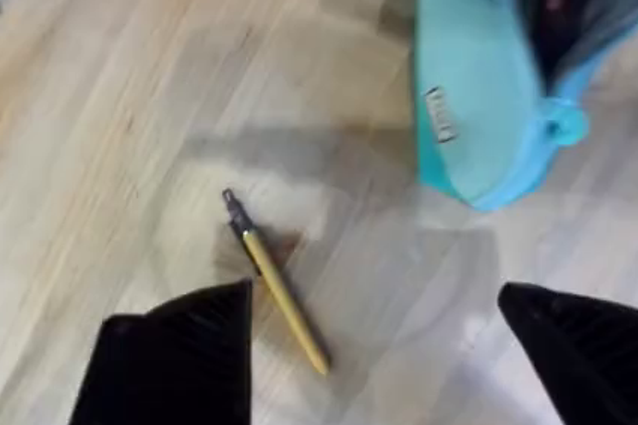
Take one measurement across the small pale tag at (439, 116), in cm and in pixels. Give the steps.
Actual size ~ 3.4 cm
Edge pixels: (432, 89), (447, 142)
Size in the image = sqrt((447 - 432)**2 + (142 - 89)**2) = 55 px
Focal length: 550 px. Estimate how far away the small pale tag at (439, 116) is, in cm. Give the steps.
Distance from the camera = focal length * actual size / size in the image = 550 * 3.4 / 55 = 34.0 cm
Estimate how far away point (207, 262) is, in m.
0.393
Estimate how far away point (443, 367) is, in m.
0.382
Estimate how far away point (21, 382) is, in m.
0.415
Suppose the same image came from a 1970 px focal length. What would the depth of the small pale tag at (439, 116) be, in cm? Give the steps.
Distance from the camera = focal length * actual size / size in the image = 1970 * 3.4 / 55 = 121.8 cm
